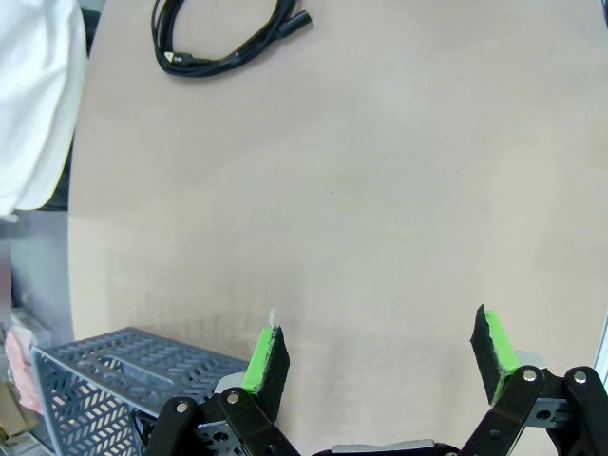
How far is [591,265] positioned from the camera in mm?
211

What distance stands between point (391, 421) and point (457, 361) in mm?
80

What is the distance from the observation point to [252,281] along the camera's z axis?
29.9 centimetres

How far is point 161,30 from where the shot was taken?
304 mm

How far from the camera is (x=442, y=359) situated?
0.254 meters

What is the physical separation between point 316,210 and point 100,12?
0.432 m

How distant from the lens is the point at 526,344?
0.231 metres

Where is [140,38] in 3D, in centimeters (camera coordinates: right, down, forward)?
(-19.5, -23.1, 32.9)

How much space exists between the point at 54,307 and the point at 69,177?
1.919 m

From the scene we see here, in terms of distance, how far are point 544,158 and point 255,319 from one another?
28.1 cm

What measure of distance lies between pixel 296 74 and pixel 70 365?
12.28 inches

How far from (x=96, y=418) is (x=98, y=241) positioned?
212mm

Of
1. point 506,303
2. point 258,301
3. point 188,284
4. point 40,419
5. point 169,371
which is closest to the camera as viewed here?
point 506,303

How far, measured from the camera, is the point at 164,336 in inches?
13.17

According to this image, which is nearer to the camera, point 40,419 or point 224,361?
point 224,361

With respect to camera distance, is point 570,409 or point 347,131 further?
point 347,131

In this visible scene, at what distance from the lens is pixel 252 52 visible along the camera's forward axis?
10.82 inches

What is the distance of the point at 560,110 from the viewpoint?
0.696 feet

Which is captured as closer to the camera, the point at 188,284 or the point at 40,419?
the point at 188,284

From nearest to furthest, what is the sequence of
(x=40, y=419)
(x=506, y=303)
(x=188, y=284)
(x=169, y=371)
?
(x=506, y=303) → (x=169, y=371) → (x=188, y=284) → (x=40, y=419)

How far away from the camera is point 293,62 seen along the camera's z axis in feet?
0.908

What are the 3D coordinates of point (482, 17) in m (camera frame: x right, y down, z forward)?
(0.150, -0.184, 0.225)

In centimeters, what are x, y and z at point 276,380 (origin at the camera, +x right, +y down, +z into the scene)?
(-1.0, 5.2, 11.6)
